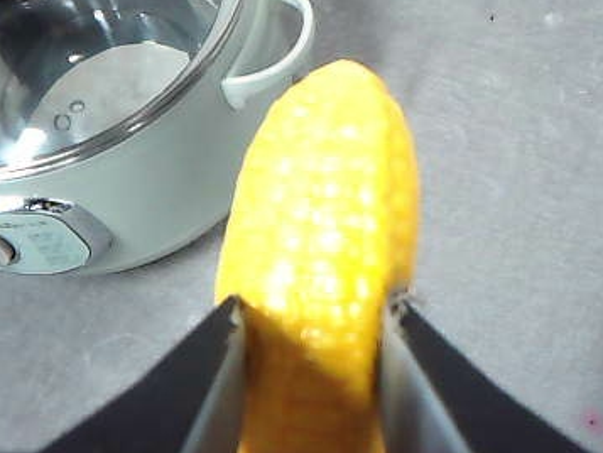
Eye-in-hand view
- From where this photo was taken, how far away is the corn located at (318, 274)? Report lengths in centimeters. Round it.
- Maybe 12 cm.
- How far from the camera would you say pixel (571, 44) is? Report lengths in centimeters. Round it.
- It's 49 cm away.
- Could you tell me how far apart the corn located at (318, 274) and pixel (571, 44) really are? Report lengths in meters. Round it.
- Close to 0.43 m.
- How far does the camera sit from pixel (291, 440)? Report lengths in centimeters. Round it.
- I'd estimate 12 cm.
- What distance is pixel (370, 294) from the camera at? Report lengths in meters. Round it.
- It's about 0.12 m away.
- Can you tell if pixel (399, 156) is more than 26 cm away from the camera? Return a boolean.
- false
